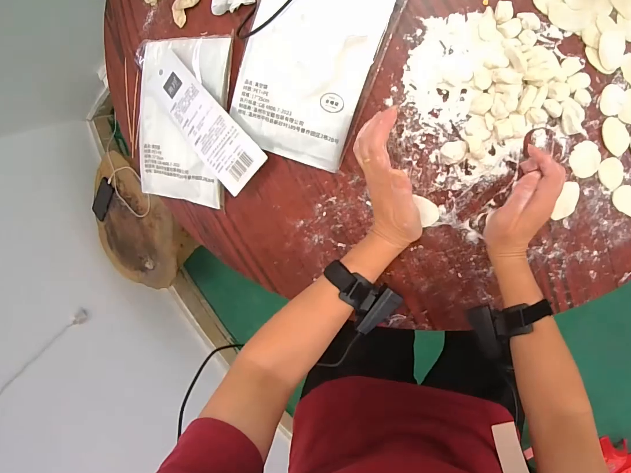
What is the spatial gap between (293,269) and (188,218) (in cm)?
21.3

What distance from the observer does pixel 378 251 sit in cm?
41.1

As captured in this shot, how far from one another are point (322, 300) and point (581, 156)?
37.1cm

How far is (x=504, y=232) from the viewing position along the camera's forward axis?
358mm

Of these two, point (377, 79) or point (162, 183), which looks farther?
point (162, 183)

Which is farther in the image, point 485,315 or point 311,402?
point 311,402

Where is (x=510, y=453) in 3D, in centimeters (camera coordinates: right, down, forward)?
(18.1, 22.6, 27.3)

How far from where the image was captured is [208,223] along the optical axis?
58.9cm

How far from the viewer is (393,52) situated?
0.39 m

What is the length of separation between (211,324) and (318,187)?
1.37m

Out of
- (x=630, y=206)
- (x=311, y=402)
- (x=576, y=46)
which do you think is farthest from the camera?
(x=311, y=402)

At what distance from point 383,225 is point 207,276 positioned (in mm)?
1434

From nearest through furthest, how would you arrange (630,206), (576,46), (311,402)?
(576,46), (630,206), (311,402)

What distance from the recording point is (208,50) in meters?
0.44

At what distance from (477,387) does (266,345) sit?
0.44m

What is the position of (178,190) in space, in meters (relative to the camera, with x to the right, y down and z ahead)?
(-0.231, -0.073, 0.557)

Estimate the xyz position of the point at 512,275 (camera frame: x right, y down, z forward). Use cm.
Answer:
(22.4, 4.6, 36.3)

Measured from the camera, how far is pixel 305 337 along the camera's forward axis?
382 mm

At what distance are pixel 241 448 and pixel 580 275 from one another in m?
0.49

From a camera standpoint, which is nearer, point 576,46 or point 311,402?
point 576,46

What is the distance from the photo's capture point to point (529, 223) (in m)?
0.34

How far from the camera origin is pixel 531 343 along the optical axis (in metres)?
0.33

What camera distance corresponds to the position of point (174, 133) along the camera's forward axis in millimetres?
508
